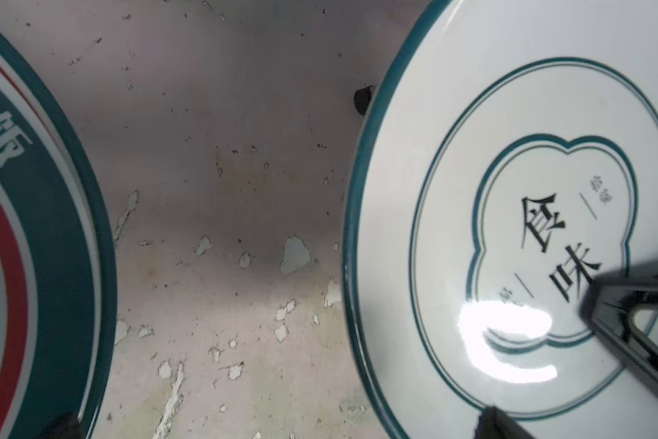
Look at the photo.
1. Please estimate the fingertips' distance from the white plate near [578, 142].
About 13.0 cm straight-line.
